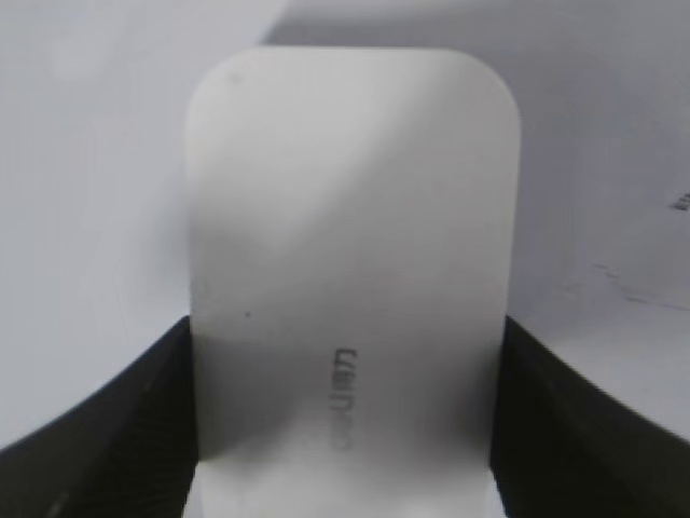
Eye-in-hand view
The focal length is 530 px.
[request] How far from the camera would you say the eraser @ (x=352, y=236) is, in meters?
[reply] Roughly 0.094m.
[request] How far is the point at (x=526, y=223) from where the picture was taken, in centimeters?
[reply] Roughly 12.9cm.
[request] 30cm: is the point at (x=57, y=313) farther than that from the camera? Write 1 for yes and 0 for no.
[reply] 0
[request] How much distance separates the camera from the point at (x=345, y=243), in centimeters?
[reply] Roughly 9.4cm.
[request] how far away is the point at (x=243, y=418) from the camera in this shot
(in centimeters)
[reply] Roughly 10.3cm.
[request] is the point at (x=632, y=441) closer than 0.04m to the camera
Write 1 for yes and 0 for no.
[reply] 0
